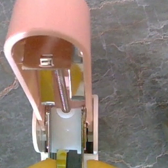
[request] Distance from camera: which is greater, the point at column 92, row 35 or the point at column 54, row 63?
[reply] The point at column 92, row 35
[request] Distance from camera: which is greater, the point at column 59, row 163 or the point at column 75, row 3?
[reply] The point at column 59, row 163
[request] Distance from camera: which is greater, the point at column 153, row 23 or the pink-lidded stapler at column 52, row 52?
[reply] The point at column 153, row 23
